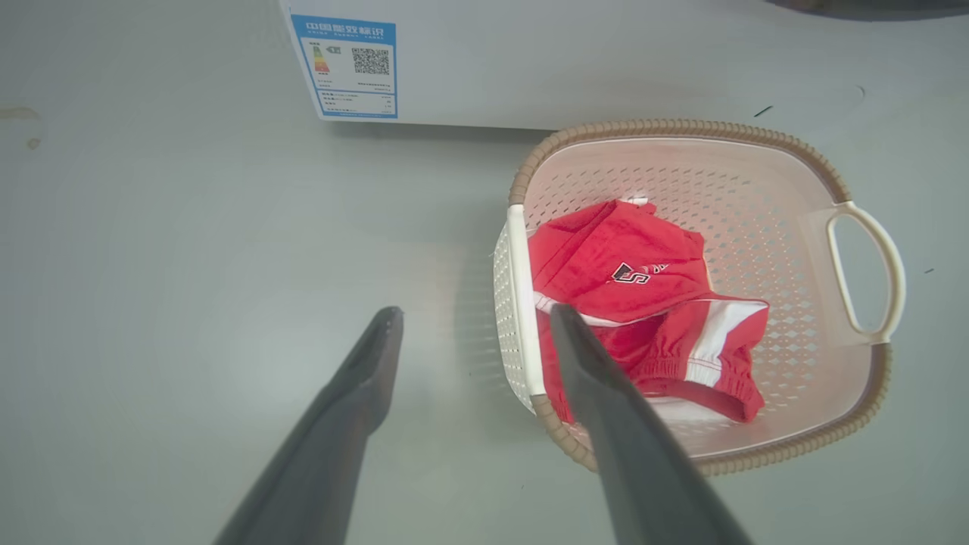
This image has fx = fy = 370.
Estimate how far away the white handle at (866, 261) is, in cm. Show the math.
Actual size ≈ 11.0 cm
Edge pixels: (850, 201), (888, 340)
Size in the image = √((888 - 850)² + (340 - 201)²) = 144 px
Depth = focal length · actual size / size in the image = 370 · 11.0 / 144 = 28.3 cm
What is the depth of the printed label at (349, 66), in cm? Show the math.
Actual size ≈ 6.6 cm
Edge pixels: (306, 66), (395, 66)
Size in the image = 395 - 306 = 89 px
Depth = focal length · actual size / size in the image = 370 · 6.6 / 89 = 27.4 cm
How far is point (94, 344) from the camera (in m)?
0.296
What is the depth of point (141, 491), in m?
0.286
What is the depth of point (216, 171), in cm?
33.7
